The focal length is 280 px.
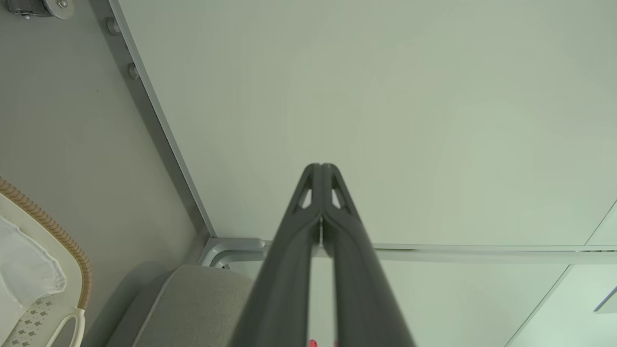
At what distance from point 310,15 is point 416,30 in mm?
193

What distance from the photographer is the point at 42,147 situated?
0.460 metres

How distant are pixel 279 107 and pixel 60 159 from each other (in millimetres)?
421

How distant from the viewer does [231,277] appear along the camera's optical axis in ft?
2.288

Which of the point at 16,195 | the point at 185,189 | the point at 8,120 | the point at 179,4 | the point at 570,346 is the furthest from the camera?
the point at 570,346

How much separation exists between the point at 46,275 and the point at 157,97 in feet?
1.324

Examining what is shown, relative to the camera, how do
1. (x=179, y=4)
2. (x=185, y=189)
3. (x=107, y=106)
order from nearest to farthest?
1. (x=179, y=4)
2. (x=107, y=106)
3. (x=185, y=189)

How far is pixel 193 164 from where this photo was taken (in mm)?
740

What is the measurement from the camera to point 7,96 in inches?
15.89

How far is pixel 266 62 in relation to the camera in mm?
556

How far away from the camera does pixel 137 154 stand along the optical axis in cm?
67.9

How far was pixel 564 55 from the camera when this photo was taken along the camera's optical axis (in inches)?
18.17

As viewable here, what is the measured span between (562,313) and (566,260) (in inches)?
13.06

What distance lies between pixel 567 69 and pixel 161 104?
0.834 metres

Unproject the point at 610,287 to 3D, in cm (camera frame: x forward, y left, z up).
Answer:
(80.5, -92.7, -35.4)

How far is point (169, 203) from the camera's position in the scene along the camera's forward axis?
81.0 cm

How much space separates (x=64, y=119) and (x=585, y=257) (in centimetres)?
127.8

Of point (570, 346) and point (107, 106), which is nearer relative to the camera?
point (107, 106)

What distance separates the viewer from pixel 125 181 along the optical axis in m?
0.647

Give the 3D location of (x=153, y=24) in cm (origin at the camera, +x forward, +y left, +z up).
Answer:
(53.1, 30.8, 29.5)

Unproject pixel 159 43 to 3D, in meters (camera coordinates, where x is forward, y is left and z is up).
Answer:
(0.553, 0.305, 0.267)

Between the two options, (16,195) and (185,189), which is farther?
(185,189)

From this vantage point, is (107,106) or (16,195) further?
(107,106)
